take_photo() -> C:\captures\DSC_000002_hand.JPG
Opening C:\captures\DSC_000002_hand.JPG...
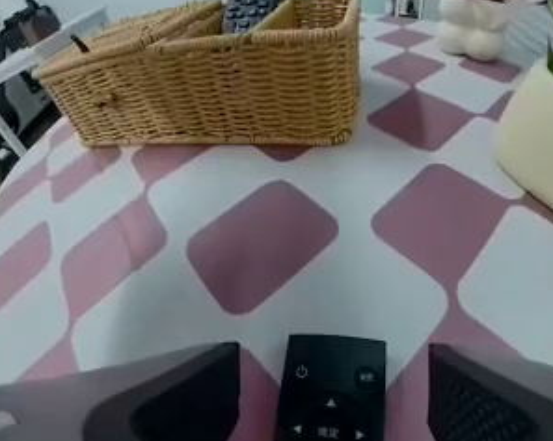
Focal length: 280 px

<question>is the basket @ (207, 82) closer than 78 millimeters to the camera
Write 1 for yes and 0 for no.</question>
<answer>0</answer>
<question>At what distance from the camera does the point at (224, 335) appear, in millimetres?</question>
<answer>about 140 millimeters</answer>
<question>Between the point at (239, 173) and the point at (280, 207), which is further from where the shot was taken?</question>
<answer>the point at (239, 173)</answer>
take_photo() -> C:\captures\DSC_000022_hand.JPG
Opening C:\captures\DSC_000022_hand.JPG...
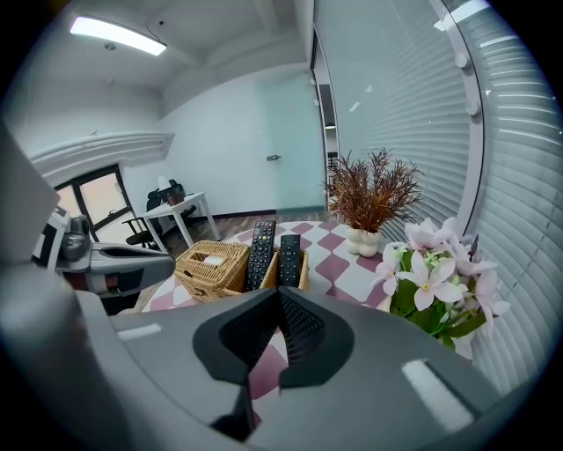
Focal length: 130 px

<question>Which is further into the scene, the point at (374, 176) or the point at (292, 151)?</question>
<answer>the point at (292, 151)</answer>
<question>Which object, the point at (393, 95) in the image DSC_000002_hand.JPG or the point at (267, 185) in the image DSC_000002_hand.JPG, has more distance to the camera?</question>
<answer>the point at (393, 95) in the image DSC_000002_hand.JPG</answer>
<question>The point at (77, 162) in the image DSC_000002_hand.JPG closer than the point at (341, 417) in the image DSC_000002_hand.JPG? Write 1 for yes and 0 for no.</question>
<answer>0</answer>
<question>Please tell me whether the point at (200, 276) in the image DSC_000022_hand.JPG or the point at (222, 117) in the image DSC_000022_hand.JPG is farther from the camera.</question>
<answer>the point at (222, 117) in the image DSC_000022_hand.JPG</answer>
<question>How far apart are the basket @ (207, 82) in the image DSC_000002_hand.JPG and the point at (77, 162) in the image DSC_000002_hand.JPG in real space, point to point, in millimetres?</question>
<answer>about 194 millimeters</answer>
